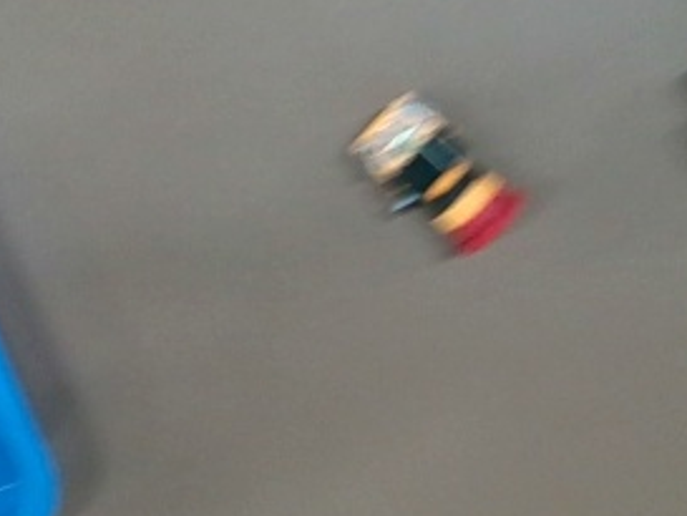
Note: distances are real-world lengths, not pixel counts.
how far is it pixel (348, 270) to pixel (202, 142)
9.6 centimetres.
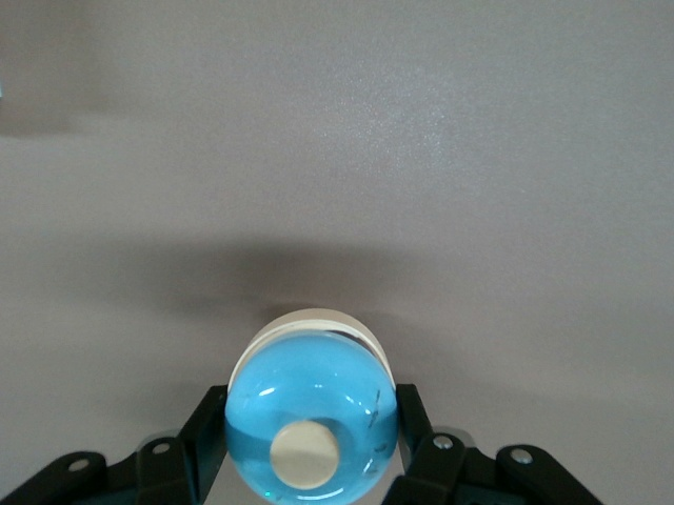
how far is it pixel (518, 284) to pixel (409, 143)
7.8 centimetres.
